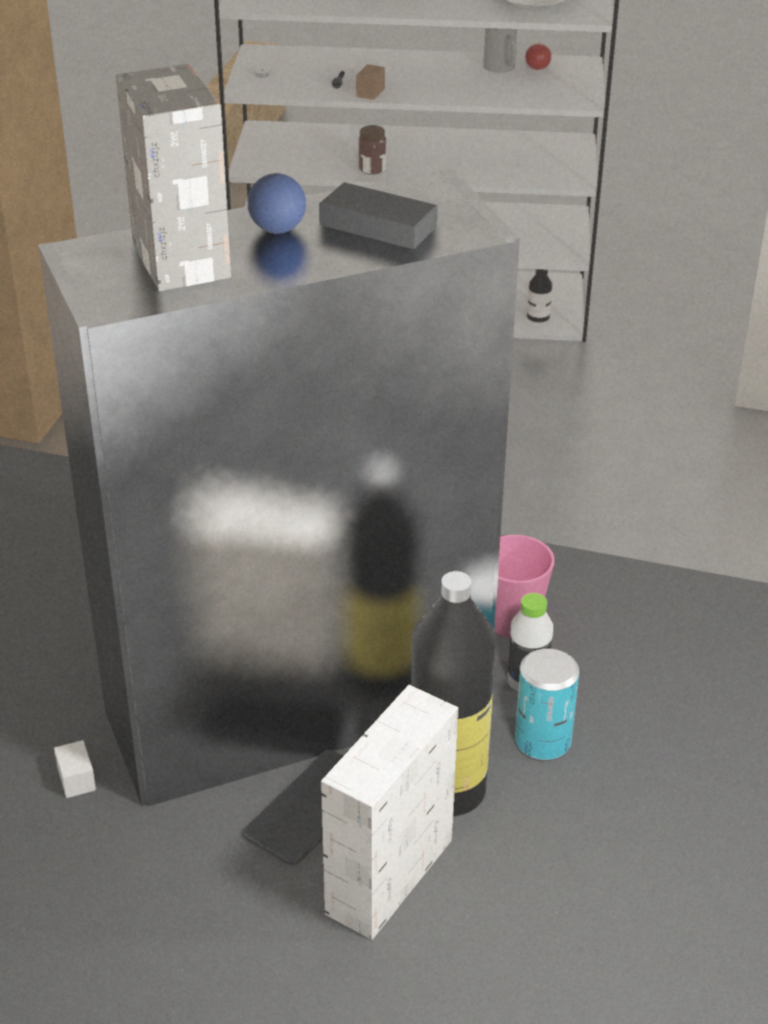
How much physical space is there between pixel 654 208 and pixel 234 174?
1284mm

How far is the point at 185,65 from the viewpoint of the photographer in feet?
4.80

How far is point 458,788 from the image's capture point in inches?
70.58

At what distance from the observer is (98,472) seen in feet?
5.04

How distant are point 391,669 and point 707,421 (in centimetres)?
193.3

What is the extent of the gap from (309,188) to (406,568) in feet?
9.42

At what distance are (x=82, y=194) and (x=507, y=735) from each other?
2.92m

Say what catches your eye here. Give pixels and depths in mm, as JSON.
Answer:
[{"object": "ball", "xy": [276, 203], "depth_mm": 1534}, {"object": "box", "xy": [388, 810], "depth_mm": 1600}]

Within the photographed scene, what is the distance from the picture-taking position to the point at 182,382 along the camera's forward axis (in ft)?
4.95

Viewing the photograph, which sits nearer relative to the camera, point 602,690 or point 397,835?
point 397,835

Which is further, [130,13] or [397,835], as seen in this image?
[130,13]

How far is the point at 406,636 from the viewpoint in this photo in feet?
6.00

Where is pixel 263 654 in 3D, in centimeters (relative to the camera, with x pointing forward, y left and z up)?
(175.9, 13.0, -15.4)

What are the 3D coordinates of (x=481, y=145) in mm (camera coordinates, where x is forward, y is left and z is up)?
(3797, -228, 856)

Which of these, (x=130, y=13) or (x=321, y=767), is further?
(x=130, y=13)

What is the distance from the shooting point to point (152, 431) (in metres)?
1.53

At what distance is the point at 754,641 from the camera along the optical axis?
2.05 meters

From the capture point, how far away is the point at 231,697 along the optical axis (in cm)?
177.9
